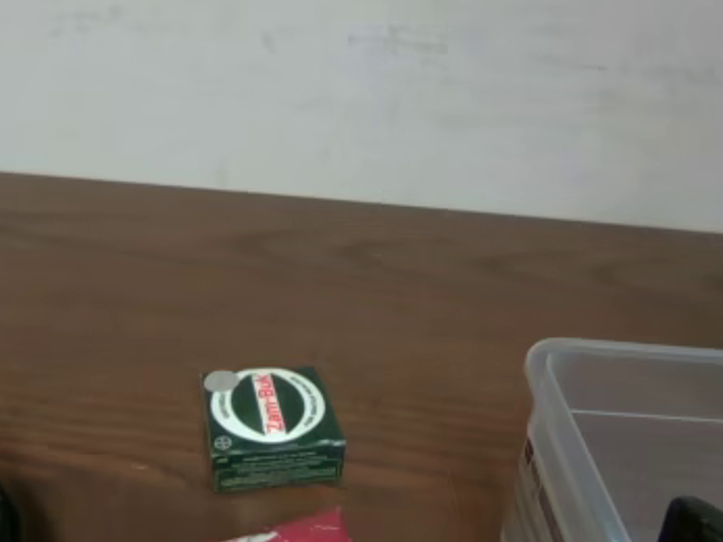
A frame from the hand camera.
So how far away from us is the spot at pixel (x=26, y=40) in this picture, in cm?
53.7 cm
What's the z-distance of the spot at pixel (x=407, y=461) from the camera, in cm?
34.9 cm
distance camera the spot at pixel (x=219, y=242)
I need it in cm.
52.8 cm
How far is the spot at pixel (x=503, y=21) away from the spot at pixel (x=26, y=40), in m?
0.385 m
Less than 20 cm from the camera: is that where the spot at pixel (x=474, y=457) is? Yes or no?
No
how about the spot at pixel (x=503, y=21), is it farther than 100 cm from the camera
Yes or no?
No
